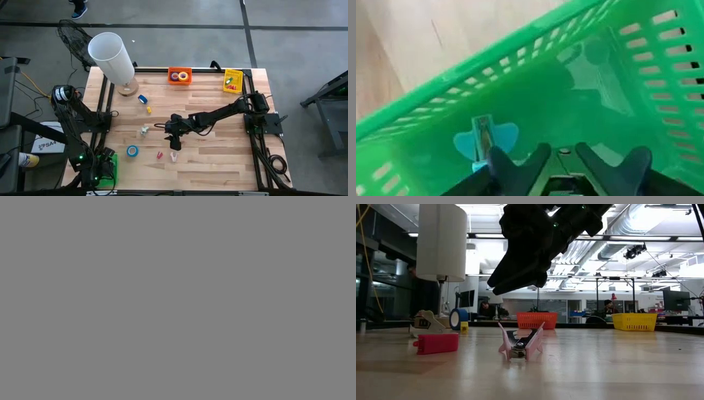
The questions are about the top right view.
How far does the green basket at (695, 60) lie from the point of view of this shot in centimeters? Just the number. 12.9
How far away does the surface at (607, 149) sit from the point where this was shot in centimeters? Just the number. 17.5
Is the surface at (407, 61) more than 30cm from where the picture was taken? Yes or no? No
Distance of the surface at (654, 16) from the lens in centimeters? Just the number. 13.6
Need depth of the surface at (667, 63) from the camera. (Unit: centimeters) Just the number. 14.4
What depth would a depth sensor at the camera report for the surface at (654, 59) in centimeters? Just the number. 15.1
